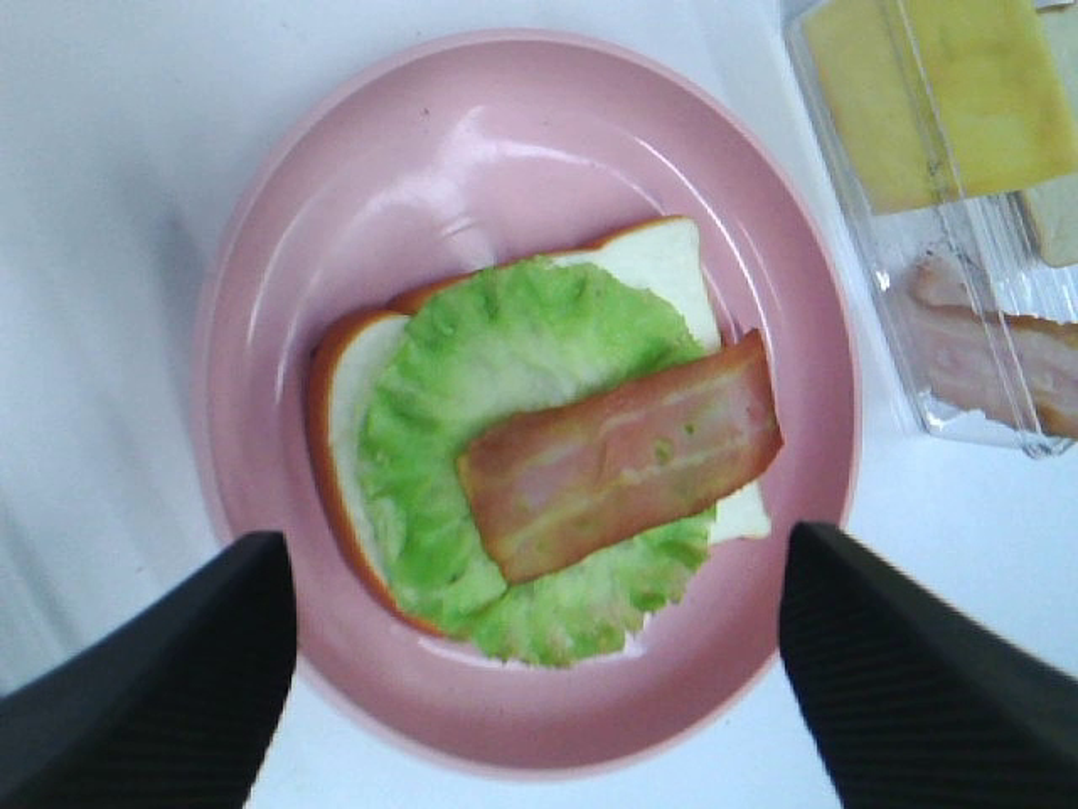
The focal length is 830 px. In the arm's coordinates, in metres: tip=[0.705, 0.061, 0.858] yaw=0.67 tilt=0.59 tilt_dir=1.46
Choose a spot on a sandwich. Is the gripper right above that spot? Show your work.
Sandwich: pixel (541, 433)
Where the gripper would land: (361, 506)
Offset right in the image ~ 0.048 m
Offset up in the image ~ 0.018 m
Image right, in the arm's axes = (cos(yaw), sin(yaw)) = (cos(0.67), sin(0.67)) = (0.784, 0.621)
Image up, in the arm's axes = (-sin(yaw), cos(yaw)) = (-0.621, 0.784)
Move = offset right * image right + offset up * image up = 0.048 * (0.784, 0.621) + 0.018 * (-0.621, 0.784) = (0.026, 0.044) m
Goal = tip + move = (0.705, 0.061) + (0.026, 0.044) = (0.731, 0.105) m
Length of the move = sqrt(0.026**2 + 0.044**2) = 0.051 m
Lined up (within 0.02 m)? 0.051 >= 0.02, so no
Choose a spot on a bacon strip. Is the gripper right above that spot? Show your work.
Bacon strip: pixel (566, 481)
Where the gripper would land: (361, 506)
Offset right in the image ~ 0.054 m
Offset up in the image ~ 0.006 m
Image right, in the arm's axes = (cos(yaw), sin(yaw)) = (cos(0.67), sin(0.67)) = (0.784, 0.621)
Image up, in the arm's axes = (-sin(yaw), cos(yaw)) = (-0.621, 0.784)
Move = offset right * image right + offset up * image up = 0.054 * (0.784, 0.621) + 0.006 * (-0.621, 0.784) = (0.039, 0.038) m
Goal = tip + move = (0.705, 0.061) + (0.039, 0.038) = (0.744, 0.099) m
Length of the move = sqrt(0.039**2 + 0.038**2) = 0.054 m
Lined up (within 0.02 m)? 0.054 >= 0.02, so no
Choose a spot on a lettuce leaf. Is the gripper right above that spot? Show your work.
Lettuce leaf: pixel (529, 336)
Where the gripper would land: (361, 506)
Offset right in the image ~ 0.046 m
Offset up in the image ~ 0.045 m
Image right, in the arm's axes = (cos(yaw), sin(yaw)) = (cos(0.67), sin(0.67)) = (0.784, 0.621)
Image up, in the arm's axes = (-sin(yaw), cos(yaw)) = (-0.621, 0.784)
Move = offset right * image right + offset up * image up = 0.046 * (0.784, 0.621) + 0.045 * (-0.621, 0.784) = (0.008, 0.064) m
Goal = tip + move = (0.705, 0.061) + (0.008, 0.064) = (0.713, 0.125) m
Length of the move = sqrt(0.008**2 + 0.064**2) = 0.064 m
Lined up (within 0.02 m)? 0.064 >= 0.02, so no
